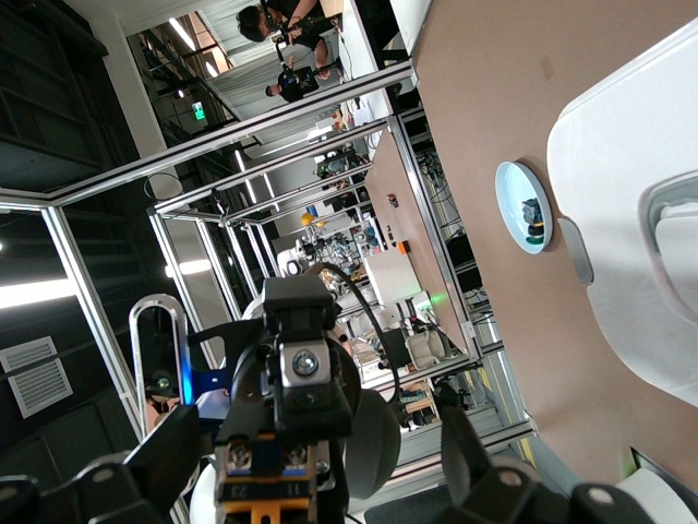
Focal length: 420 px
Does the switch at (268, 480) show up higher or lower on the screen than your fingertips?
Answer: The switch at (268, 480) is lower in the frame.
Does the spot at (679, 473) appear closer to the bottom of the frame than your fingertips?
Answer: Yes.
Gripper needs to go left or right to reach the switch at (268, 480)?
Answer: Looks like left.
